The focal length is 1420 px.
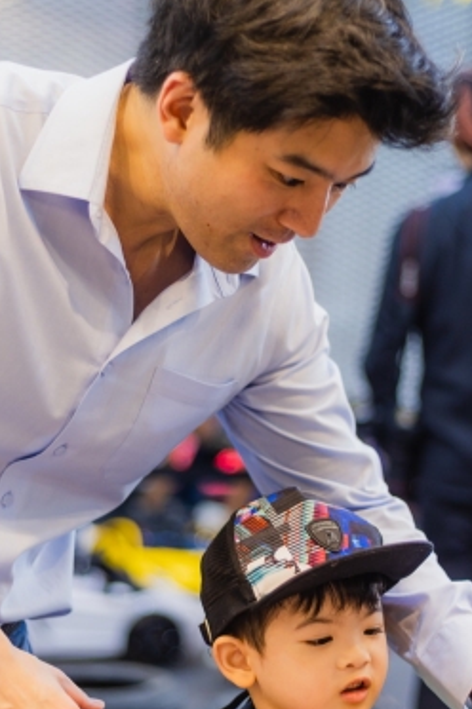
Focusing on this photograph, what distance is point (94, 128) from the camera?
1.60 metres

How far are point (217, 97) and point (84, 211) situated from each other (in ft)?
0.81

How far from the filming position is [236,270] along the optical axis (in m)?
1.58

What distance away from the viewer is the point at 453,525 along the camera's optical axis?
11.5 feet

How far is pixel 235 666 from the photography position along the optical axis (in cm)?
178

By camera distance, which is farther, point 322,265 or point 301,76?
point 322,265

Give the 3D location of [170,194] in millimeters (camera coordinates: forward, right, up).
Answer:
(1564, -72, 175)

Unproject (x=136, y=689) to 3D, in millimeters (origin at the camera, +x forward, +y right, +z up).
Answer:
(4328, -308, -1032)

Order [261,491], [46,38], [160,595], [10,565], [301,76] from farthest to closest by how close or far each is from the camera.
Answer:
[46,38]
[160,595]
[261,491]
[10,565]
[301,76]

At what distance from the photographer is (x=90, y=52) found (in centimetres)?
901

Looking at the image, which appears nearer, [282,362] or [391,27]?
[391,27]

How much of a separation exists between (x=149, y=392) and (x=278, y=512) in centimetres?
22

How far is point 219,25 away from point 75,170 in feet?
0.78

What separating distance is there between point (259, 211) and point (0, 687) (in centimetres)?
55

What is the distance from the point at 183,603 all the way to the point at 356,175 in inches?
163

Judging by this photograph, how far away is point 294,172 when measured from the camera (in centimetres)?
145

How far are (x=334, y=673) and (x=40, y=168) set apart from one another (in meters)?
0.69

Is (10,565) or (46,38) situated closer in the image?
(10,565)

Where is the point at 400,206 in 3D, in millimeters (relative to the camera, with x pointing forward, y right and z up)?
(9364, 1083, 975)

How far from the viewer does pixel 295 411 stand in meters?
1.86

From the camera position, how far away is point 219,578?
178 cm

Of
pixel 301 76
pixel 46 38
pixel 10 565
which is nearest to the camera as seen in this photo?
pixel 301 76

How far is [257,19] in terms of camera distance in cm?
144
